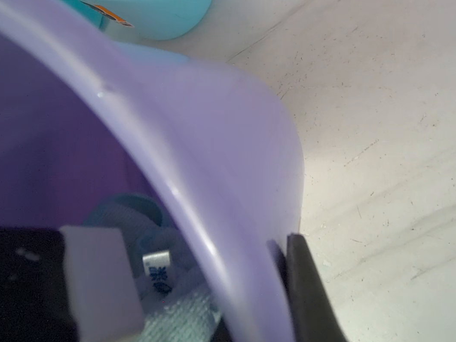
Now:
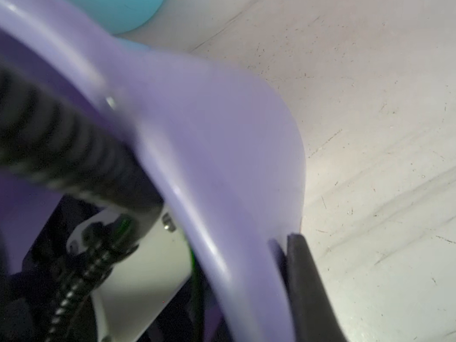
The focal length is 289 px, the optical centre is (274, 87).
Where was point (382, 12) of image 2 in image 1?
[422, 24]
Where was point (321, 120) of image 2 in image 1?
[357, 129]
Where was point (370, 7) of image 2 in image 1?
[410, 18]
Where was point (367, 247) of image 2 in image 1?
[403, 261]
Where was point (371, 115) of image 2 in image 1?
[410, 127]
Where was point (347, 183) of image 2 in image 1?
[383, 193]
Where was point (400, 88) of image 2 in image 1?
[440, 101]
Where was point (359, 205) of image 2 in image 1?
[395, 217]
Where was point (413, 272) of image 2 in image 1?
[452, 291]
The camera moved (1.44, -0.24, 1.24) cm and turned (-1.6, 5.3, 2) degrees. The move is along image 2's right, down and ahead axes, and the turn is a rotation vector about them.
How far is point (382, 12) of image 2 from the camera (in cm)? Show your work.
In image 1: (422, 24)
Lens distortion: small, but non-square pixels can throw off triangulation
Estimated depth ≈ 40.5 cm
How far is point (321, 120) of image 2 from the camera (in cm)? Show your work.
In image 1: (357, 129)
Lens distortion: small
With the camera's turn undone = (357, 129) rotated by (1.6, -5.3, -2) degrees = (330, 118)
Shift in x = 330 - 321 = 9 px, too small to triangulate
Estimated depth ≈ 38.1 cm
